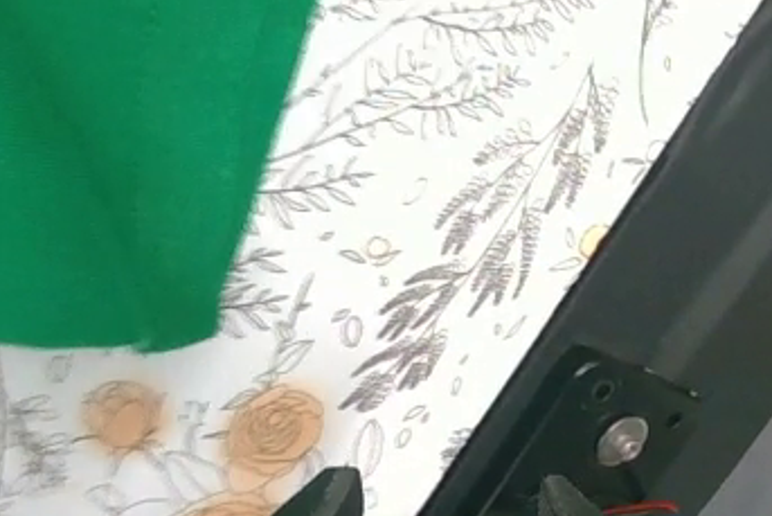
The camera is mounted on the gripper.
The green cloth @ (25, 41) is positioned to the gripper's left.
